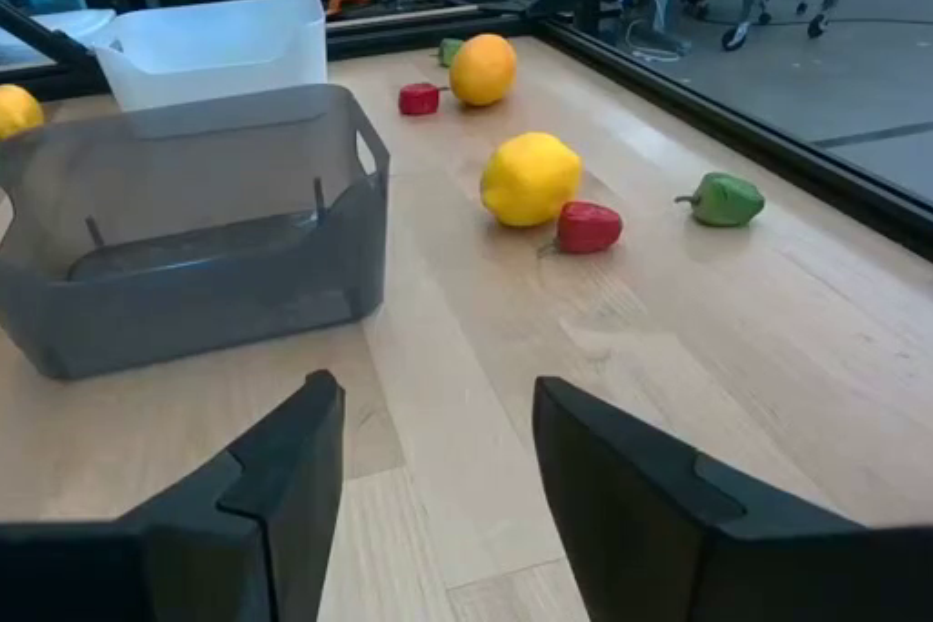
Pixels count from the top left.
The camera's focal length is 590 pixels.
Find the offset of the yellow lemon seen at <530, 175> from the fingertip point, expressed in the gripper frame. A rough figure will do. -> 7 centimeters right, 0 centimeters up and 24 centimeters forward in the hand's frame.
